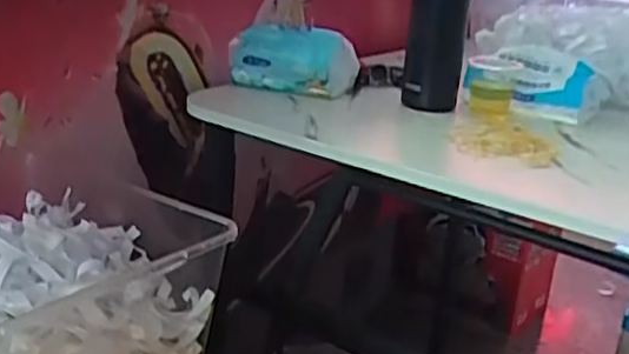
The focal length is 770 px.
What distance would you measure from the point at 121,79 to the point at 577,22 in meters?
0.651

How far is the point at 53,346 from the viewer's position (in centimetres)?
54.1

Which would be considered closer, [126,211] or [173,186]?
[126,211]

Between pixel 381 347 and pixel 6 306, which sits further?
pixel 381 347

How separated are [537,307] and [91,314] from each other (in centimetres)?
169.7

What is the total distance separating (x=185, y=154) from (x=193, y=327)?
0.338m

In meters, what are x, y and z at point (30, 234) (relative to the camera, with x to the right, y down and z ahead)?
(-0.222, 0.045, 0.596)

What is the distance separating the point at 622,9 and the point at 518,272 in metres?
1.011

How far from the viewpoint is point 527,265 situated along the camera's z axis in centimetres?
188.4

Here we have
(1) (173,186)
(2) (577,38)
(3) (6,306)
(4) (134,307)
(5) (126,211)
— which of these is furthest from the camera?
(2) (577,38)

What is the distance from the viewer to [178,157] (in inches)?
37.48

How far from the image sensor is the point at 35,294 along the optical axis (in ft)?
1.869

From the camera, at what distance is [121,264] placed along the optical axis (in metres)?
0.639

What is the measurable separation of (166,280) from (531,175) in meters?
0.367

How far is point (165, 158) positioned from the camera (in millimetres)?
965

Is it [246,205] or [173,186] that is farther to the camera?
[246,205]

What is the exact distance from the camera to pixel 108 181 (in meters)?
0.666

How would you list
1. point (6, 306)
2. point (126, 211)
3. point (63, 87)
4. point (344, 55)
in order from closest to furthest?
point (6, 306)
point (126, 211)
point (63, 87)
point (344, 55)

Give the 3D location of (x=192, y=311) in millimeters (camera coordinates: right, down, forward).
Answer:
(-103, 113, 646)

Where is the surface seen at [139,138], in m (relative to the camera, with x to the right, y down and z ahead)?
(-0.214, -0.048, 0.939)

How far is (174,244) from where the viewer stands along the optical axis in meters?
0.671

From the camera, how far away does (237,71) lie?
92.4cm

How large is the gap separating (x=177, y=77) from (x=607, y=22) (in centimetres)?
56.6
